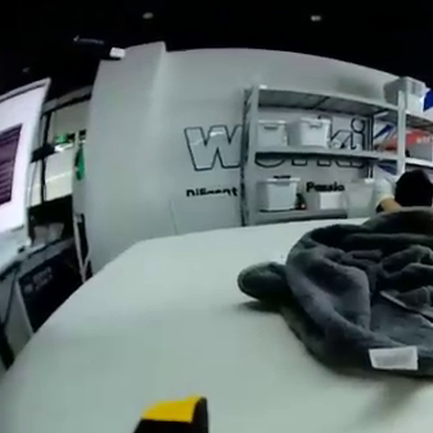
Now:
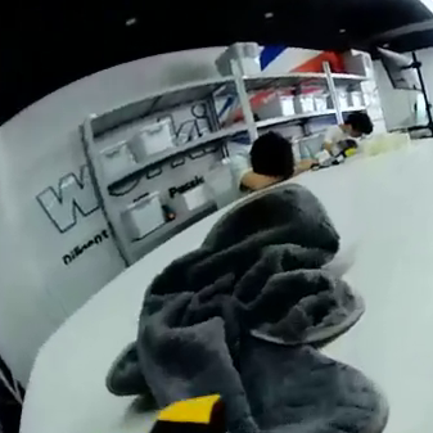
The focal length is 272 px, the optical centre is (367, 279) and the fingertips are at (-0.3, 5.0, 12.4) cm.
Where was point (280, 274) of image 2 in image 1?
[419, 264]
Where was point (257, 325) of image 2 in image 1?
[388, 289]
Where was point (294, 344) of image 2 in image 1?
[412, 310]
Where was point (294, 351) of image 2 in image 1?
[410, 314]
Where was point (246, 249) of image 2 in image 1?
[397, 240]
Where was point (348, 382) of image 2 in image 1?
out of view
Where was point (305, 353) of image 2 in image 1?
[417, 318]
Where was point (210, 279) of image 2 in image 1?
[362, 247]
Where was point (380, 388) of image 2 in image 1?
out of view
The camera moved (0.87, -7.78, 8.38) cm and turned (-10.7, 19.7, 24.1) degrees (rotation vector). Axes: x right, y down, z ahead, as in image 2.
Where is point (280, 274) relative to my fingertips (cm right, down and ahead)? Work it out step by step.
In image 1: (419, 264)
Lens distortion: small
Corrected for the turn = (419, 264) rotated by (10.7, -19.7, -24.1) degrees = (305, 212)
Shift in y = 212 - 274 = -62 px
Pixels from centre = 212 - 279 = -67 px
Depth = (focal length × move down - pixels from centre × move ahead) / shift = (272 × (-7.78) - (-67) × 8.38) / (-62) = (-2116.16 - (-561.46)) / (-62) = -1554.7 / (-62) = 25.1 cm
Right of the camera ≈ -8.3 cm
Down from the camera ≈ -0.5 cm
From the fingertips = (right, down, depth) - fingertips = (-8.3, -0.5, 25.1) - (-0.3, 5.0, 12.4) = (-8.0, -5.5, 12.7) cm
Would the fingertips close on that exact spot? no
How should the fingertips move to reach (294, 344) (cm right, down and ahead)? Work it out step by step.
In image 1: (412, 310)
Lens distortion: small
Corrected for the turn = (412, 310) rotated by (10.7, -19.7, -24.1) degrees = (318, 259)
Shift in y = 259 - 344 = -85 px
Pixels from centre = 259 - 279 = -20 px
Depth = (focal length × move down - pixels from centre × move ahead) / shift = (272 × (-7.78) - (-20) × 8.38) / (-85) = (-2116.16 - (-167.6)) / (-85) = -1948.56 / (-85) = 22.9 cm
Right of the camera ≈ -6.4 cm
Down from the camera ≈ 5.8 cm
From the fingertips = (right, down, depth) - fingertips = (-6.4, 5.8, 22.9) - (-0.3, 5.0, 12.4) = (-6.1, 0.8, 10.5) cm
Would the fingertips close on that exact spot? no
